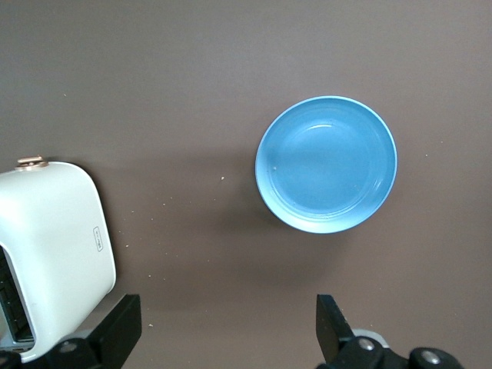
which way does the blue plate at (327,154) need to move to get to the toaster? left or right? left
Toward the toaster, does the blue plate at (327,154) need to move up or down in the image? down
